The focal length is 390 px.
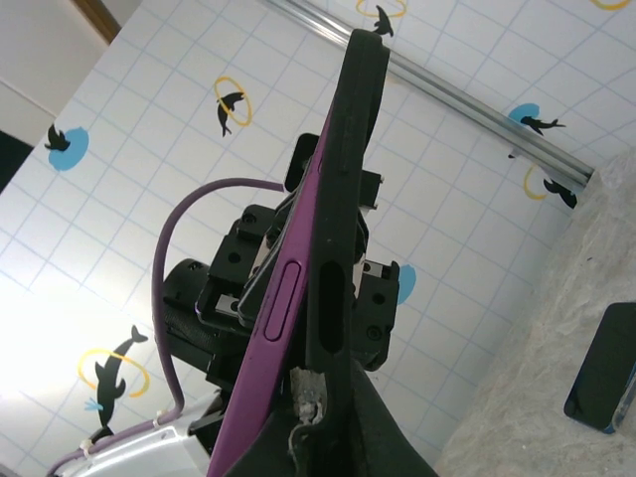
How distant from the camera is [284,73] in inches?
30.96

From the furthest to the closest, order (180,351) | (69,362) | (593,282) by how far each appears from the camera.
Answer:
(69,362), (593,282), (180,351)

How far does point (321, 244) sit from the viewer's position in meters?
0.083

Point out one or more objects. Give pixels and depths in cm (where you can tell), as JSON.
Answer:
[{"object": "dark phone", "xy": [606, 368], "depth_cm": 42.0}, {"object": "black case", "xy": [343, 189], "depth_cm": 8.8}, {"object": "purple phone", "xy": [266, 333]}]

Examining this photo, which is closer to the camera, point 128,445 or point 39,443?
point 128,445

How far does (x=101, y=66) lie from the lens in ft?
2.536

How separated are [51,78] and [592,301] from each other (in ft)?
7.670

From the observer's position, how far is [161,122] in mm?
766

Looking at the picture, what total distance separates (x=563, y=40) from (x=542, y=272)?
1.206 feet

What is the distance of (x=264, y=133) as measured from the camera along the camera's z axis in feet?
2.530

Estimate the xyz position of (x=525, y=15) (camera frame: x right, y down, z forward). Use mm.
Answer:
(290, -319, 548)

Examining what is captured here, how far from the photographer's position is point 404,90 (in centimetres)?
79.0

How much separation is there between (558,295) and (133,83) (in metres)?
0.859

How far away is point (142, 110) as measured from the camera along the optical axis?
2.516 feet

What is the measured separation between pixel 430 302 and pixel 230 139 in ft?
1.650

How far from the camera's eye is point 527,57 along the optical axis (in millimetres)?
609

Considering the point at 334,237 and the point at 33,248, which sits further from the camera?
the point at 33,248

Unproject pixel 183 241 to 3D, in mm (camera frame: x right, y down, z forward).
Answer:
(-264, 6, 742)
